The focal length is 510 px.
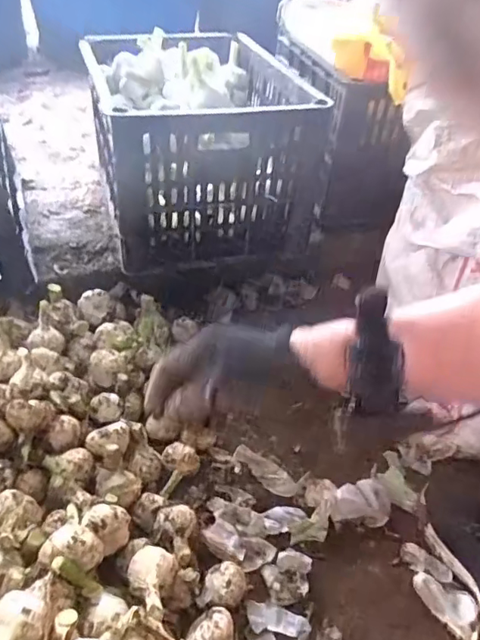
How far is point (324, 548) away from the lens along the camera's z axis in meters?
0.569

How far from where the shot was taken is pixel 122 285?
81.1 centimetres

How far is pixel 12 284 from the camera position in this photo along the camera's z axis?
0.725 m

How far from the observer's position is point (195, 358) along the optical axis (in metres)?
0.401

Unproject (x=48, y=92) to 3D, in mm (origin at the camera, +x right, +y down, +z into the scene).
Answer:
(-514, -602, 1407)

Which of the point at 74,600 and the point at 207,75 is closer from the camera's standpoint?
the point at 74,600

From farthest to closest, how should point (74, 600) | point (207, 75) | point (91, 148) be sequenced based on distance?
point (91, 148), point (207, 75), point (74, 600)

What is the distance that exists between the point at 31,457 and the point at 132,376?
192 millimetres

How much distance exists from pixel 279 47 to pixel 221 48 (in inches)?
6.80

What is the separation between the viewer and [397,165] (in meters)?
0.862

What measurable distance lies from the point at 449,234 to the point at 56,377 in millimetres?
520

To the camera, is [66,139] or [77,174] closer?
[77,174]

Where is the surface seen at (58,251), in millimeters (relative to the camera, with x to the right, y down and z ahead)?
(-286, -105, 798)

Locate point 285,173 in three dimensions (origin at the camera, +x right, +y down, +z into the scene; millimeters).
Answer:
(63, -208, 762)

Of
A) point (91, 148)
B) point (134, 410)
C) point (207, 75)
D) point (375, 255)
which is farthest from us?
point (91, 148)

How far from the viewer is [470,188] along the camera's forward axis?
646 millimetres

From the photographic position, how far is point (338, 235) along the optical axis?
3.020 feet

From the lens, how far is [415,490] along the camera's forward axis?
63.1cm

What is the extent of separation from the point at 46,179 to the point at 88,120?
294mm

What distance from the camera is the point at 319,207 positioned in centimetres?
87.3

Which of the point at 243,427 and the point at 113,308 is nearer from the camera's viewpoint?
the point at 243,427

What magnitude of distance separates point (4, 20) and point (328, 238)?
1.390 metres

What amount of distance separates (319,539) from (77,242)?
57.8 centimetres
